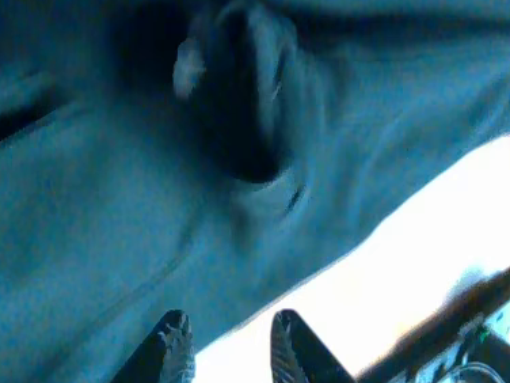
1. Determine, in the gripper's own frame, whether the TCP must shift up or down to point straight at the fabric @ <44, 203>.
Move the gripper down.
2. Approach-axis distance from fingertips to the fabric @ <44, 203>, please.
Roughly 9.3cm ahead of the tips.
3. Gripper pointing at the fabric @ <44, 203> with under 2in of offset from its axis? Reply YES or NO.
NO
